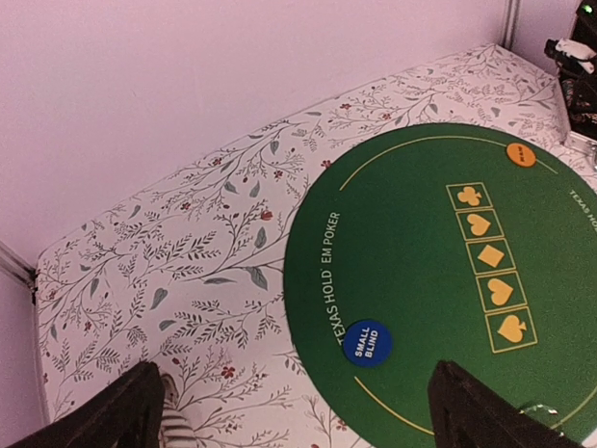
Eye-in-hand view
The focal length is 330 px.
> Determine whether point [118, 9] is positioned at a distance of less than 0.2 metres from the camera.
no
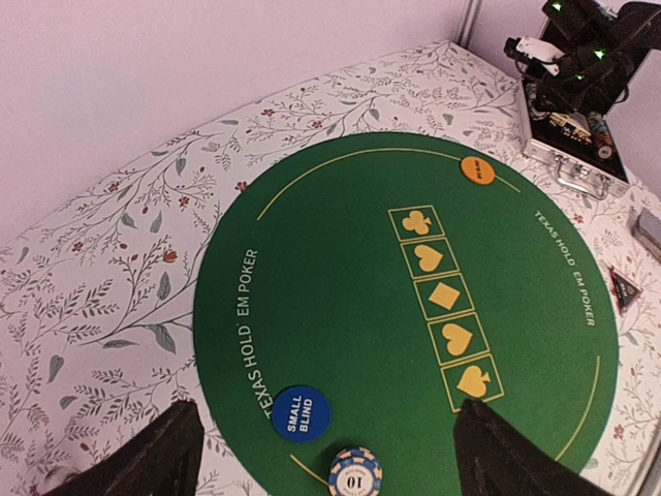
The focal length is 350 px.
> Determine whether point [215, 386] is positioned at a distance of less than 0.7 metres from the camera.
yes
